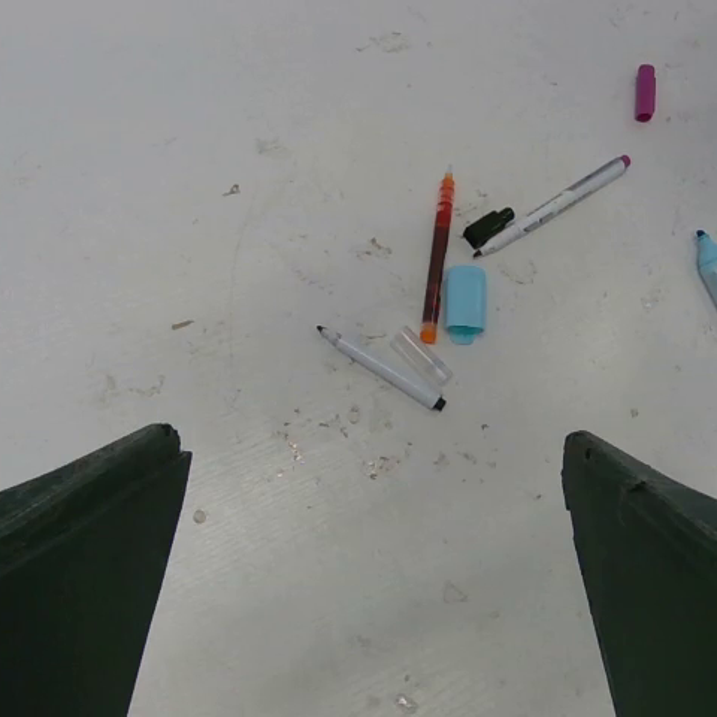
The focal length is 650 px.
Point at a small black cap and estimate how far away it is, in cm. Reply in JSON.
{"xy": [495, 220], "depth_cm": 40.6}
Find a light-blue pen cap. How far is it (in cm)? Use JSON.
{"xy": [463, 280], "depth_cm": 38.6}
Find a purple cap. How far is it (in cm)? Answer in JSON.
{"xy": [644, 103], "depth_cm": 45.2}
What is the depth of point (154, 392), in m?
0.361
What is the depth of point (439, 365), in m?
0.384
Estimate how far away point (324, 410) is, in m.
0.370
